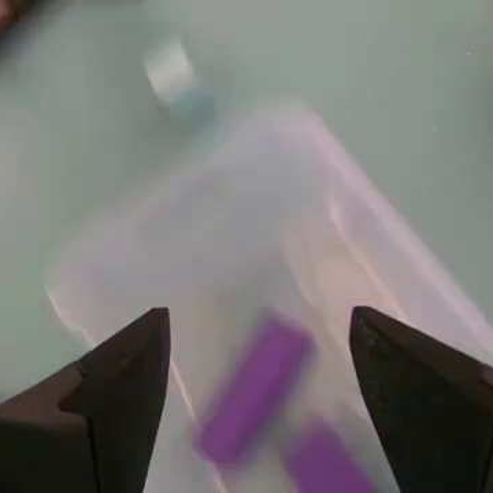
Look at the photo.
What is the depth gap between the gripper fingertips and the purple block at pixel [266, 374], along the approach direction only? about 7.7 cm
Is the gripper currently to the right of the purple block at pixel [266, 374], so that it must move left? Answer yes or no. no
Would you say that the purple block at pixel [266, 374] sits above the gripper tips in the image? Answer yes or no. no
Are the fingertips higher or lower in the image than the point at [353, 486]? higher
